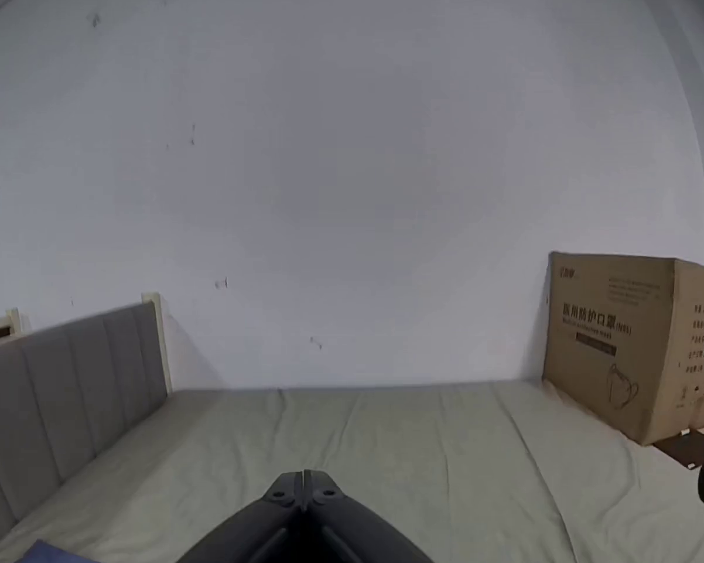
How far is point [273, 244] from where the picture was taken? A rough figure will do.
roughly 113cm
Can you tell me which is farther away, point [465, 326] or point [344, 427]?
point [465, 326]
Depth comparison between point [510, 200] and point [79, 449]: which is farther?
point [510, 200]
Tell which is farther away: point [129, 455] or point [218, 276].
point [218, 276]
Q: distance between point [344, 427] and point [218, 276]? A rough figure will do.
roughly 68cm
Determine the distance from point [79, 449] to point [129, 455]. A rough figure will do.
roughly 13cm
